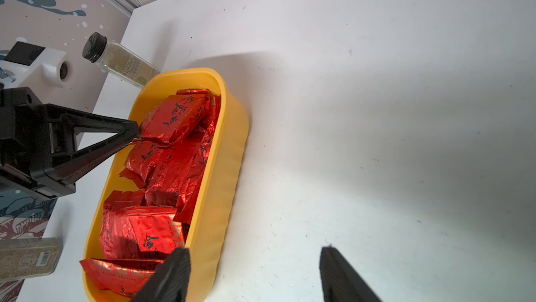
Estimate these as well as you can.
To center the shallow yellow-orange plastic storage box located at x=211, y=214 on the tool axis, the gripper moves 3.9 cm left and 6.5 cm down.
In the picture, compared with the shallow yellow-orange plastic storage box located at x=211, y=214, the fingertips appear lower.
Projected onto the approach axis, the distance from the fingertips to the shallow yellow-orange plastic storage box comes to 8.7 cm.
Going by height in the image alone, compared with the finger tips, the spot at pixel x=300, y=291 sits lower.
